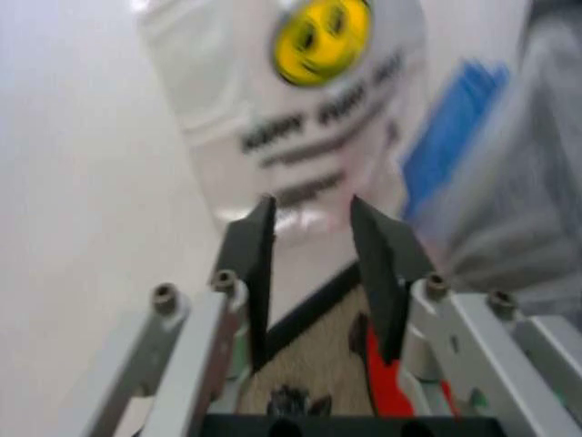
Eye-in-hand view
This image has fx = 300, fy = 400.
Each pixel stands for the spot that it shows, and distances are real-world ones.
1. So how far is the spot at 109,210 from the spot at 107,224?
Best guess: 0.012 m.
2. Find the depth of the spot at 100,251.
0.306 m from the camera.
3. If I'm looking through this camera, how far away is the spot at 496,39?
0.506 m.
